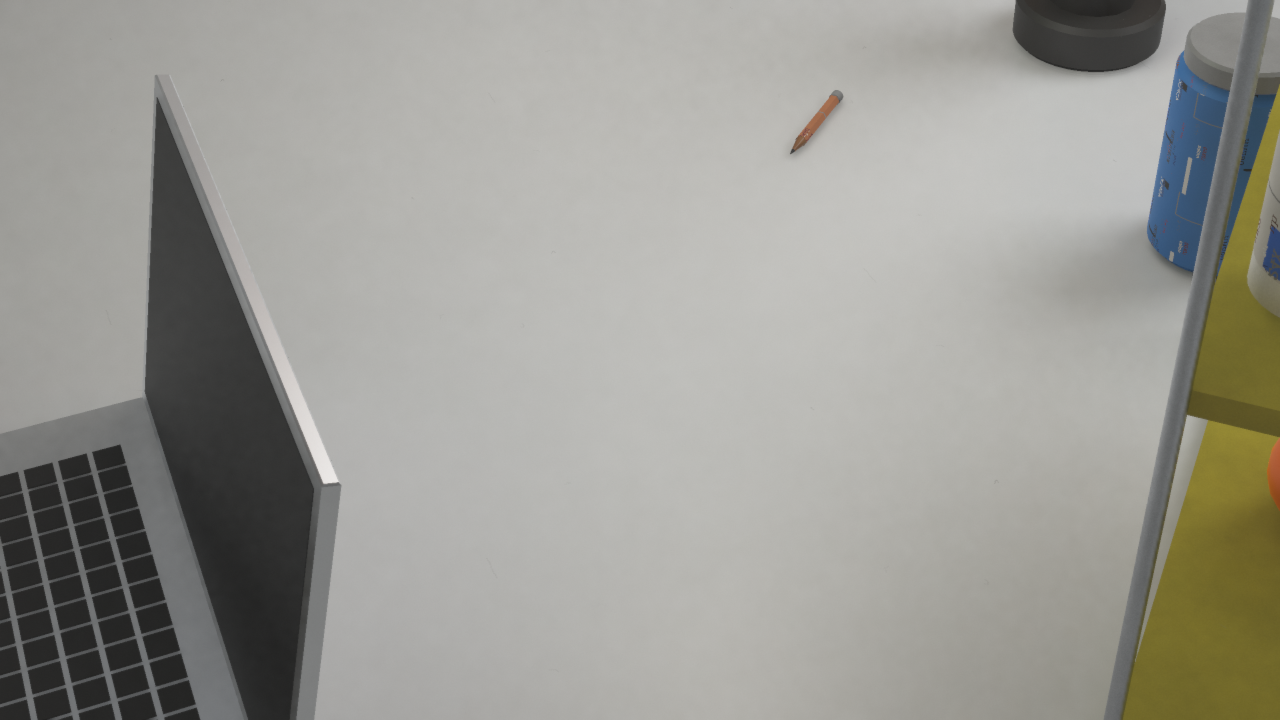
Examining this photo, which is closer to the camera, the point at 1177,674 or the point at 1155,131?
the point at 1177,674

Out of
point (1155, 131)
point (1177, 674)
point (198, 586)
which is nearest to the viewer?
point (1177, 674)

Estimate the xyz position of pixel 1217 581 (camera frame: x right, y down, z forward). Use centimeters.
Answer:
(29.6, 11.3, 97.1)

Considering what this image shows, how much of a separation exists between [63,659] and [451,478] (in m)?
0.23

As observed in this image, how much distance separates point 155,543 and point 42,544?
0.06m

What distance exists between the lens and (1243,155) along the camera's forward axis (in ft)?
3.70

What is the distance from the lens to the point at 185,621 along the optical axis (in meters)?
0.97

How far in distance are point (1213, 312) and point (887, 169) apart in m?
0.54

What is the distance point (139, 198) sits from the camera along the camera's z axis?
128.8cm

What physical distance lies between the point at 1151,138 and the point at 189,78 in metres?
0.70

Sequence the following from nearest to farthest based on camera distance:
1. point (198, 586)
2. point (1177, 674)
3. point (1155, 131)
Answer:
point (1177, 674)
point (198, 586)
point (1155, 131)

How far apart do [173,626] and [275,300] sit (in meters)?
0.29

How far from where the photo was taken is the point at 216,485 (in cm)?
92.8

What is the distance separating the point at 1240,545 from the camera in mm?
991

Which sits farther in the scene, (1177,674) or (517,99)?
(517,99)

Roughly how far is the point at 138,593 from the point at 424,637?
0.15 meters

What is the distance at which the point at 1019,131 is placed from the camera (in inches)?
52.27

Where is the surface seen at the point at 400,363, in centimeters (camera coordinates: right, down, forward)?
(-14.4, 0.2, 114.4)

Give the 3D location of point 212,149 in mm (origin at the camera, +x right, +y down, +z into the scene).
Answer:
(-301, -148, 1333)

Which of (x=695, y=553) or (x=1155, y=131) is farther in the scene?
(x=1155, y=131)

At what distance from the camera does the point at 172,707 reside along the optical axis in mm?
922

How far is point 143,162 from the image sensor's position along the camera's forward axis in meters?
1.32

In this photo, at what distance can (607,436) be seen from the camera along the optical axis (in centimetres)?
108.8
